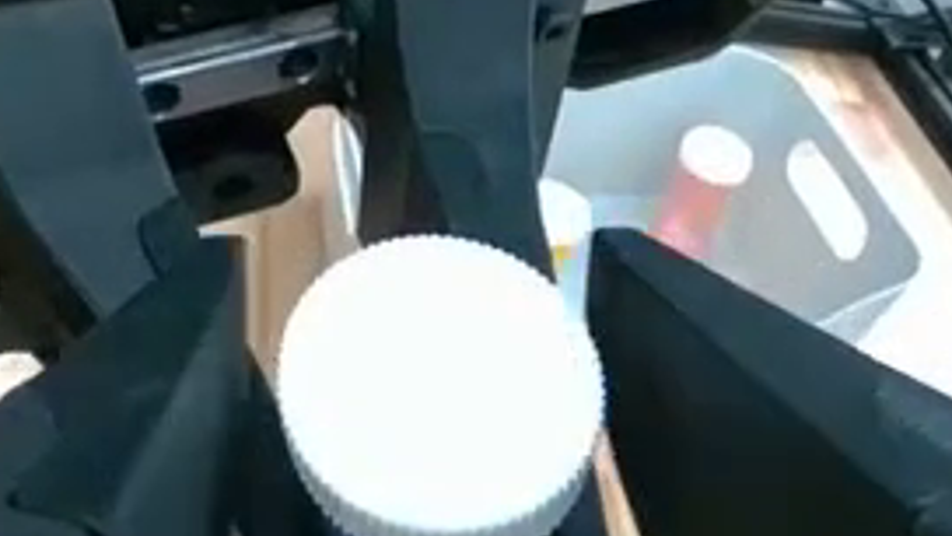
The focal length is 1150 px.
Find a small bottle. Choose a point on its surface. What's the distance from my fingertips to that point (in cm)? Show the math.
Where the fingertips would meet: at (440, 293), depth ~ 10.9 cm
Small bottle: at (435, 352), depth ~ 8.7 cm
Forward = object depth - fingertip depth = 8.7 - 10.9 = -2.2 cm
Right of the fingertips ~ -0.3 cm
Down from the fingertips ~ 0.1 cm
Total distance = sqrt(forward**2 + right**2 + down**2) = sqrt((-2.2)**2 + (-0.3)**2 + 0.1**2) = 2.2 cm
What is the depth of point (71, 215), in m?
0.119
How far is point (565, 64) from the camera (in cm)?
15.1
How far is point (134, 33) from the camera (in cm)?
15.0
